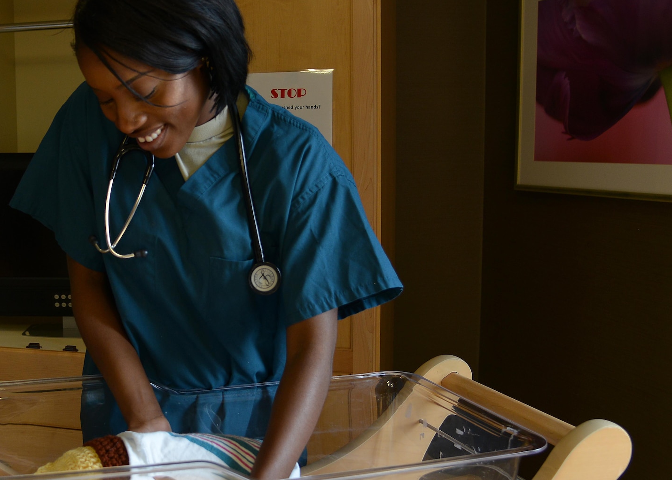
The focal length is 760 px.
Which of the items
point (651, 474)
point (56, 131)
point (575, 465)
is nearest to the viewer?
point (575, 465)

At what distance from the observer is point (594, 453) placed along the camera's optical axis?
77 cm

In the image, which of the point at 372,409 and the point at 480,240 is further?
the point at 480,240

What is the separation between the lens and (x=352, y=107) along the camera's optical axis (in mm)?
2065

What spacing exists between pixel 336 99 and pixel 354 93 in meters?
0.05

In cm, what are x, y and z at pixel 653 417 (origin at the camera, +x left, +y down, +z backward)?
(-85, 48, -205)

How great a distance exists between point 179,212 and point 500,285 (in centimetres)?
184

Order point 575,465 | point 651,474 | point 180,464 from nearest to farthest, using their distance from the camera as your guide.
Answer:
point 180,464 → point 575,465 → point 651,474

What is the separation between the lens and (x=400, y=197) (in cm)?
279

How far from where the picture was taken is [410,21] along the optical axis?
8.89 feet

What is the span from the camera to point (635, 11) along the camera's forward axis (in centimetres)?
207

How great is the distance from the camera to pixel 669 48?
1966mm

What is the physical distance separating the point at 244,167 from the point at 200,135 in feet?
0.30

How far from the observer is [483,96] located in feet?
9.09

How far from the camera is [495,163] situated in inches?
108

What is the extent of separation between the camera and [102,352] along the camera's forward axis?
108 centimetres

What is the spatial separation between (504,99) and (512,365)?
921mm

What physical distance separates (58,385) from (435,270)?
6.59 feet

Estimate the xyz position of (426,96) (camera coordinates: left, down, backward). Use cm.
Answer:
(-32, -51, -274)

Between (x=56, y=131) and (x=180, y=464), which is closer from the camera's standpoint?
(x=180, y=464)

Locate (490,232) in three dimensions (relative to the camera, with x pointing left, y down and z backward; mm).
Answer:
(-557, -27, -2764)

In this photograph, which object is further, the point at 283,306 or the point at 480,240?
the point at 480,240

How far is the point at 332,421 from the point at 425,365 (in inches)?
7.0
